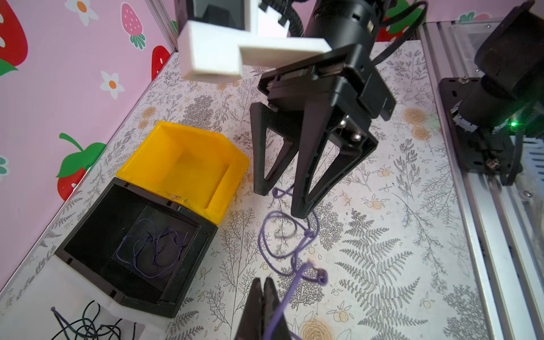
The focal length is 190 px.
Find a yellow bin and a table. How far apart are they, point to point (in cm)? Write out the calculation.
Yellow bin: pixel (223, 187), depth ≈ 30.2 cm
Table: pixel (383, 264), depth ≈ 25.2 cm
Gap in the image plane ≈ 24.0 cm
Depth gap = 30.2 − 25.2 = 5.0 cm
Total distance = √(gap in the image plane² + depth gap²) = √(24.0² + 5.0²) = 24.5 cm
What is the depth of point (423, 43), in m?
0.430
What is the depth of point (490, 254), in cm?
23.5
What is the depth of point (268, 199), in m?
0.323
